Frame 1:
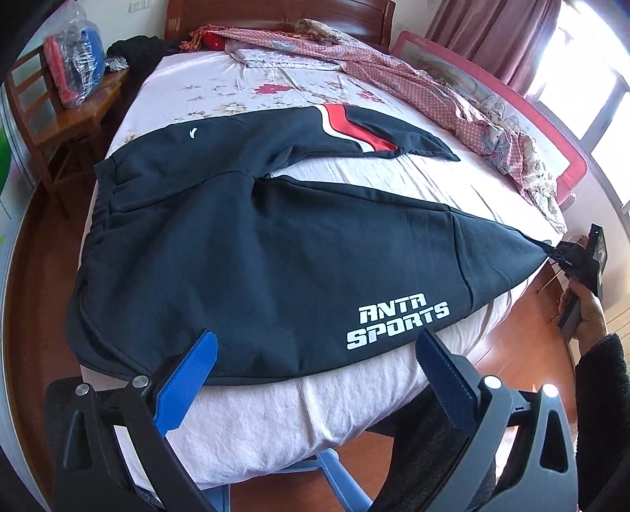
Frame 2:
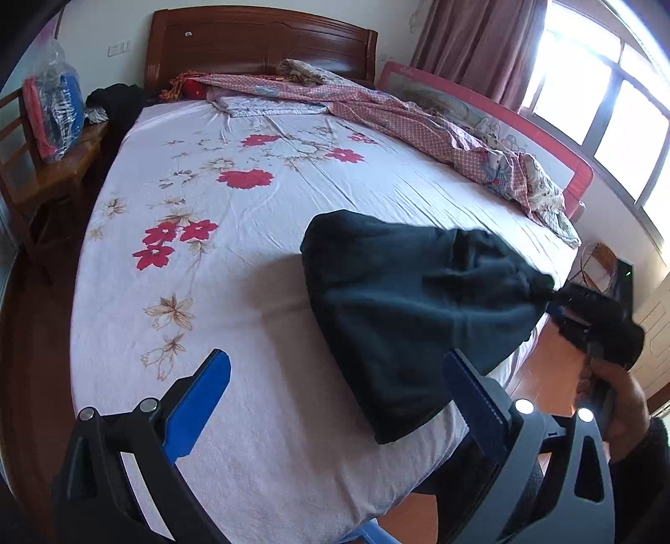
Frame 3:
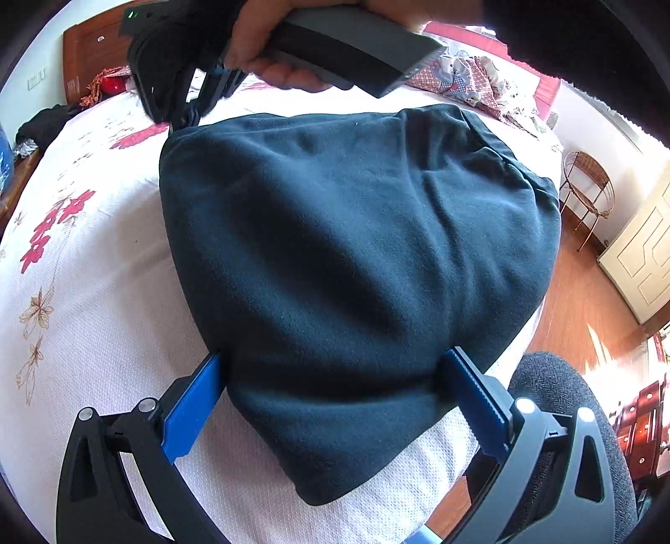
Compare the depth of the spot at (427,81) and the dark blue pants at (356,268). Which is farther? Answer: the spot at (427,81)
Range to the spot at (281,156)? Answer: approximately 13.2 cm
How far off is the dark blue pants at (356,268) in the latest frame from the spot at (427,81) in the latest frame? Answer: approximately 78.9 cm
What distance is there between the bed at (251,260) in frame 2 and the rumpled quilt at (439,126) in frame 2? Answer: approximately 91.4 cm
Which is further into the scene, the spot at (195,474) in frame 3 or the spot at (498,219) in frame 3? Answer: the spot at (498,219) in frame 3
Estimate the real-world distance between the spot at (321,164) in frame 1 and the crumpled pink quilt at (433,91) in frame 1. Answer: approximately 78.7 cm
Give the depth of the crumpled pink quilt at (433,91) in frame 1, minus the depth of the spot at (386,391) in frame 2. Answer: 51.3 cm
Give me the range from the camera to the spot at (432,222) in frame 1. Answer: approximately 35.5 cm
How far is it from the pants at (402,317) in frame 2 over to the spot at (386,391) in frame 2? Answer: approximately 6.9 cm
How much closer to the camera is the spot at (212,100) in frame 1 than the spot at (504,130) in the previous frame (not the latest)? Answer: 61.2 cm
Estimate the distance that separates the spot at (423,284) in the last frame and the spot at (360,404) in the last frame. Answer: approximately 5.7 cm
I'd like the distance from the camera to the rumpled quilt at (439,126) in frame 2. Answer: approximately 79.8 cm
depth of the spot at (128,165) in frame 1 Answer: approximately 25.3 cm
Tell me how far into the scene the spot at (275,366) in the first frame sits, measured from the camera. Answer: approximately 20.3 cm
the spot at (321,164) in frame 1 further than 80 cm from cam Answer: no
